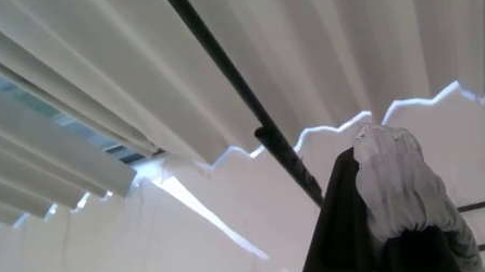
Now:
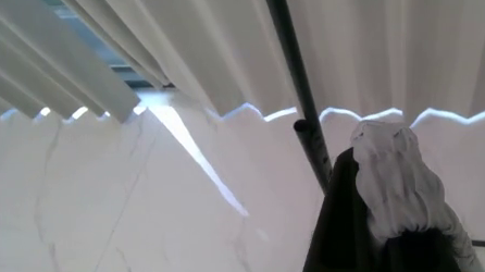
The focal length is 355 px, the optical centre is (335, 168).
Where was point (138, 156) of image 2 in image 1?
[145, 222]
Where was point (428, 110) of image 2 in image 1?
[395, 102]
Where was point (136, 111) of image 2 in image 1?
[135, 183]
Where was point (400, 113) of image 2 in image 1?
[370, 114]
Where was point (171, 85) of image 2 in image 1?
[160, 151]
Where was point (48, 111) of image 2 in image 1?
[56, 207]
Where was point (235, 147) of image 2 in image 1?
[230, 188]
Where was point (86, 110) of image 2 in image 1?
[90, 195]
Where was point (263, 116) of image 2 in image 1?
[248, 154]
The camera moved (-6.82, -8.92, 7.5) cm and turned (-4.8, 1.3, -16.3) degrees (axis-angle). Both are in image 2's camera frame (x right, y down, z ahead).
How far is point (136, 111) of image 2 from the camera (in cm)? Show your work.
Same point in image 1: (135, 183)
Lens distortion: small
Corrected for the turn = (135, 183) rotated by (4.8, -1.3, 16.3) degrees = (131, 95)
Shift in y = 95 − 111 = -16 px
Pixels from centre = 95 − 168 = -73 px
Depth = (focal length × move down − pixels from centre × move ahead) / shift = (355 × (-8.92) − (-73) × 7.5) / (-16) = (-3166.6 − (-547.5)) / (-16) = -2619.1 / (-16) = 163.7 cm
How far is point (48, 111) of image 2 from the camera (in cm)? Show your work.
Same point in image 1: (56, 207)
Lens distortion: too large to triangulate
Estimated depth ≈ 174.2 cm
